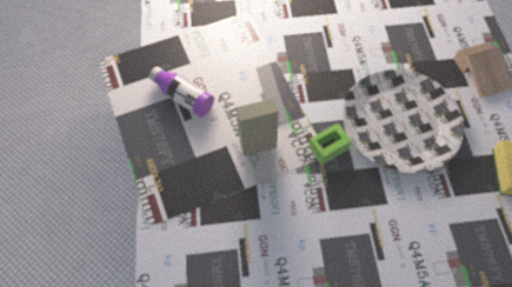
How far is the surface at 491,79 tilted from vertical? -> ~68 degrees
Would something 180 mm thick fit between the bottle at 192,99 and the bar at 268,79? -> no
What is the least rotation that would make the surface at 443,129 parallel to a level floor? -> ~22 degrees
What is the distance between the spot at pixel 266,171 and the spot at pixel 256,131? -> ~75 mm
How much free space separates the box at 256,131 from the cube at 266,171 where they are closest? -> ~26 mm
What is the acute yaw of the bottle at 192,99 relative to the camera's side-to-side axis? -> ~36 degrees
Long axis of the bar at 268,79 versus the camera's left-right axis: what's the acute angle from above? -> ~76 degrees
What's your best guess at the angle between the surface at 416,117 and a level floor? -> ~0 degrees
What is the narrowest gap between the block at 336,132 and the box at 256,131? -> ~58 mm
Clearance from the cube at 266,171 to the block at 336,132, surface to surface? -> ~76 mm
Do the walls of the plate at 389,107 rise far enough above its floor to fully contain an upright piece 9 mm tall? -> yes
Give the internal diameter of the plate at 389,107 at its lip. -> ~218 mm
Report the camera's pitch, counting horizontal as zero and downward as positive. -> ~63 degrees
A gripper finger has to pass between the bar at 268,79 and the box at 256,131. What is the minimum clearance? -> ~21 mm
